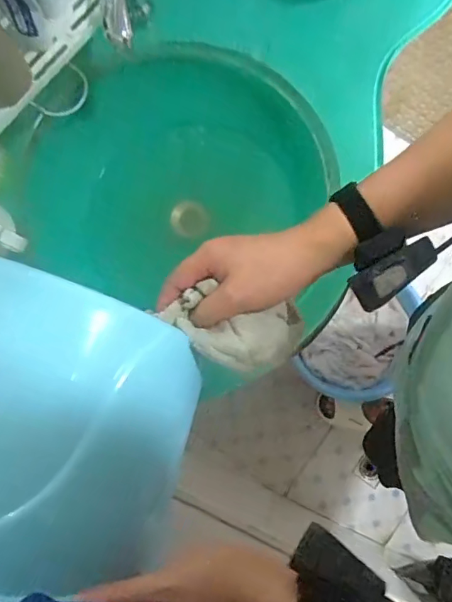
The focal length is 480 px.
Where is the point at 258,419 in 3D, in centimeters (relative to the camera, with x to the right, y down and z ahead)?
(9.9, 33.2, 129.4)

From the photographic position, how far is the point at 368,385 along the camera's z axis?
1253mm

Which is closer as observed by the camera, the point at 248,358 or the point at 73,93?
the point at 248,358

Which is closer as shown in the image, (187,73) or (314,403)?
(187,73)

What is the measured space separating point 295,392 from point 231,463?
0.869ft

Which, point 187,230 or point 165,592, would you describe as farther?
point 187,230

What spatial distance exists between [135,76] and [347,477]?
44.16 inches

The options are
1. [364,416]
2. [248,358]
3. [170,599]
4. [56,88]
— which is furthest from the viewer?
[364,416]

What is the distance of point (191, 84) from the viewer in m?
0.692

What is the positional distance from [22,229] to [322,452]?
0.992 metres

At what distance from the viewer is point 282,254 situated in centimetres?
38.6

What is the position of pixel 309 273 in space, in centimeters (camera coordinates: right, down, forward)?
(7.1, -2.1, 38.3)

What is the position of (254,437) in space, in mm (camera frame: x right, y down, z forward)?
(87, 385, 1300)

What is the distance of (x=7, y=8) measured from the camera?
52.3 centimetres

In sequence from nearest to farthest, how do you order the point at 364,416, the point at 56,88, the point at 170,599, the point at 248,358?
the point at 170,599
the point at 248,358
the point at 56,88
the point at 364,416

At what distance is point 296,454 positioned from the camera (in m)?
1.303

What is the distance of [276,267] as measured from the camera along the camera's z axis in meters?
0.383

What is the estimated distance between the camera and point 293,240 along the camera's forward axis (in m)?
0.389

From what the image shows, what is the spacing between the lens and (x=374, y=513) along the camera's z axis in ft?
4.263

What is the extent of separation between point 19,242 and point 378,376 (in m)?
0.980

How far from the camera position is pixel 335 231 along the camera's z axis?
0.373 m

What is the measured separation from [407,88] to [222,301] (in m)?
1.417

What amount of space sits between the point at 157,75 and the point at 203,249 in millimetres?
383
